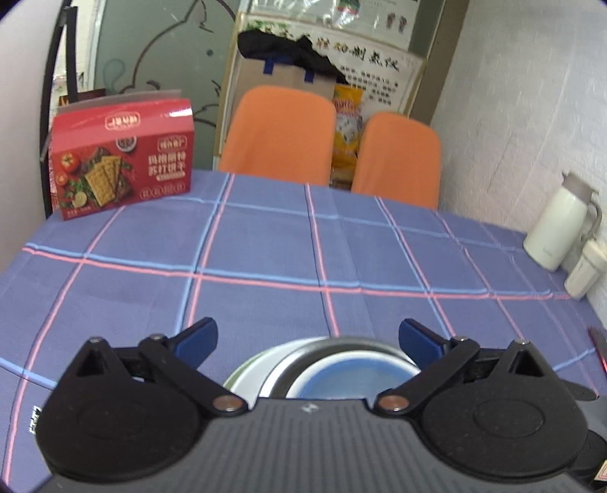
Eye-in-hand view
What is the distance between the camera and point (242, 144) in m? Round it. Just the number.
0.87
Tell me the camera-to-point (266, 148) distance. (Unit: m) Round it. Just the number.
0.88
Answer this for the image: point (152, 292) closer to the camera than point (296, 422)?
nope
